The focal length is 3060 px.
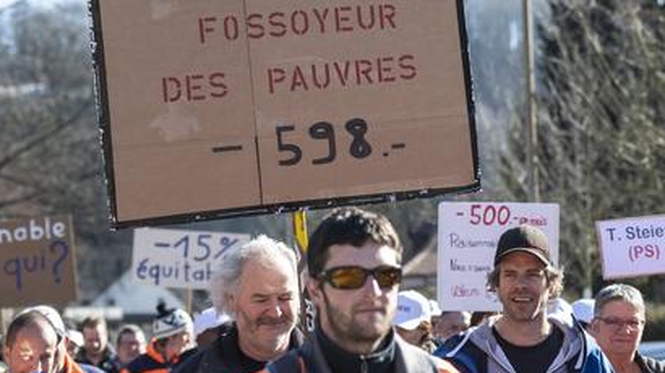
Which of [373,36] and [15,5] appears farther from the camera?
[15,5]

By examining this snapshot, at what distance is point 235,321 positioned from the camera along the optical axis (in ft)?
33.7

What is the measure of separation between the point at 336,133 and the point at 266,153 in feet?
1.03

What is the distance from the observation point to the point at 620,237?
1640 cm

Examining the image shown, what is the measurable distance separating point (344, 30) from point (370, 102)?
39 cm

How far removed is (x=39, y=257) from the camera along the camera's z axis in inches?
1038

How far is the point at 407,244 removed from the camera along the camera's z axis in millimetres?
72823

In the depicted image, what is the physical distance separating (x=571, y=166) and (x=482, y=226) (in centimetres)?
2896

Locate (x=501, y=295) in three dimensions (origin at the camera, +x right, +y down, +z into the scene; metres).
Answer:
(0.59, 0.38, 10.65)

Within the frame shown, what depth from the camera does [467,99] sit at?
40.9 ft

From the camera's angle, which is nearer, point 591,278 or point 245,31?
point 245,31

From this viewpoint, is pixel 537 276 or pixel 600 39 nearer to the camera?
pixel 537 276

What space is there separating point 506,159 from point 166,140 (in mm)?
38696

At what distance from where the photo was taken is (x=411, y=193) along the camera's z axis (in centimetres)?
1202

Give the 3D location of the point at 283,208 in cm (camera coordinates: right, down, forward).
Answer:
(-19, 9, 1195)

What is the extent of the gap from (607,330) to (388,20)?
1623 mm

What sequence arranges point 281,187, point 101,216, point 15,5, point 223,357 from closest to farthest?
1. point 223,357
2. point 281,187
3. point 15,5
4. point 101,216

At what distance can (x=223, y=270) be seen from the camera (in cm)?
1030

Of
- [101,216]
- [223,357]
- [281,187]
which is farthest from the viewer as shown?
[101,216]

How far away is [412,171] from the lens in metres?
12.1

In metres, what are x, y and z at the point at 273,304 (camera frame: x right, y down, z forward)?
(-0.20, 0.39, 10.13)

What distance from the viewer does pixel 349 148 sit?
1207 cm

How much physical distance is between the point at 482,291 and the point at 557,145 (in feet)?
95.6
